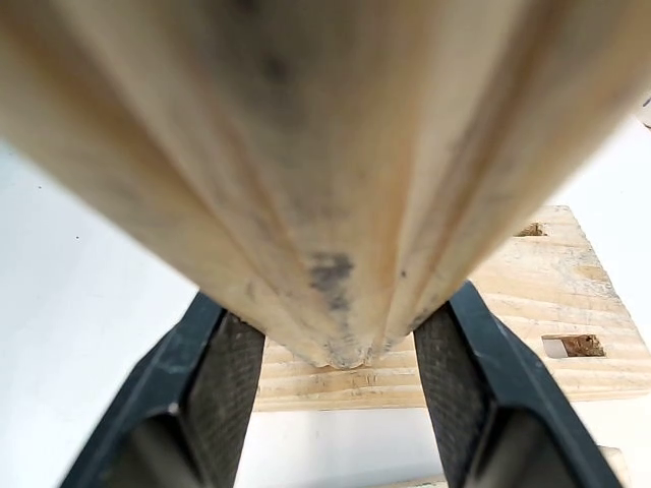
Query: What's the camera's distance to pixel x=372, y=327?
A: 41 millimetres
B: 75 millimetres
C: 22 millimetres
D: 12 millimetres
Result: B
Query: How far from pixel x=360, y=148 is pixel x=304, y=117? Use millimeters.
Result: 9 millimetres
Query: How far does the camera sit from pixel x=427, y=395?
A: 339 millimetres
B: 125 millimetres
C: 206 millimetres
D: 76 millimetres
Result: D
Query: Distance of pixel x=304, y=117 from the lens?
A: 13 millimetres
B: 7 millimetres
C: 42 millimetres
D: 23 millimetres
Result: C
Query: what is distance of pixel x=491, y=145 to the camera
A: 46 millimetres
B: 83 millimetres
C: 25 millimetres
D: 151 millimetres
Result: A
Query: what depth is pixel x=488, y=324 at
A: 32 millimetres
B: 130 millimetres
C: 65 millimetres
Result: C
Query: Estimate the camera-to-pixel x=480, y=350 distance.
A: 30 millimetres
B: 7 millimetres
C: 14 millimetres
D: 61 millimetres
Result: D
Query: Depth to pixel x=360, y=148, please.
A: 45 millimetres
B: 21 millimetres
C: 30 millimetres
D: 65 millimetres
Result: A
